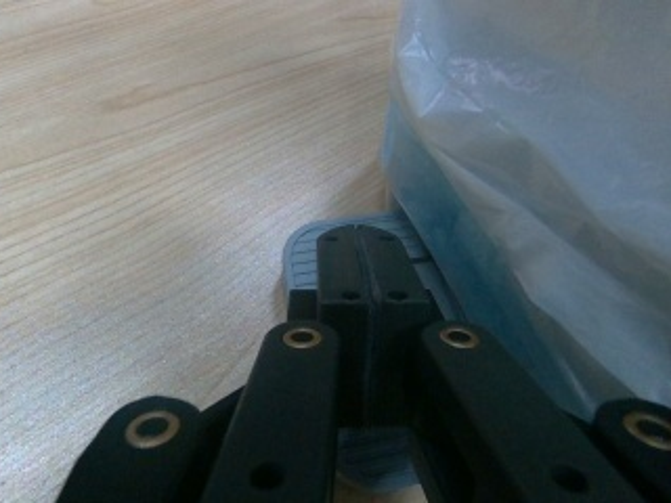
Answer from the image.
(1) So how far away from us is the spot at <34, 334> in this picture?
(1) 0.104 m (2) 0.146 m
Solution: 1
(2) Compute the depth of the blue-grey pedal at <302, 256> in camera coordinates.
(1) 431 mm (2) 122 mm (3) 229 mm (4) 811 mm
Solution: 2
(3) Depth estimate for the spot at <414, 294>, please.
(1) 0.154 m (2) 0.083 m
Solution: 2
